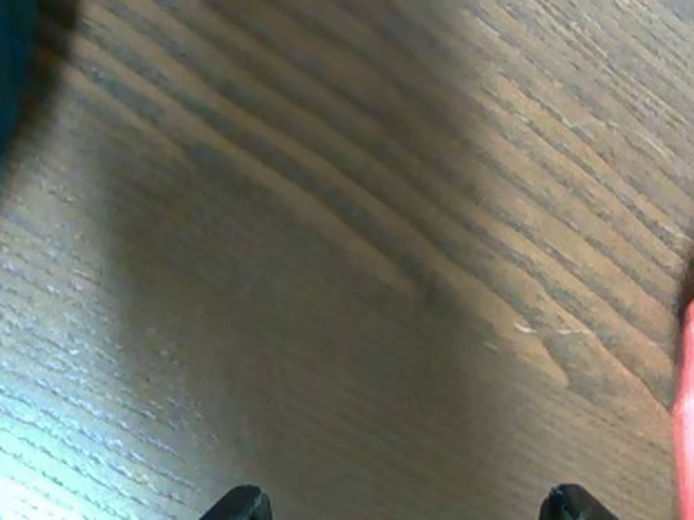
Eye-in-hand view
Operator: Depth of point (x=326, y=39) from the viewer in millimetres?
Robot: 218 mm.
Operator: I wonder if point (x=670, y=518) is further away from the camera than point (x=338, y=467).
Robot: Yes.
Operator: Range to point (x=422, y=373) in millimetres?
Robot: 220 mm.
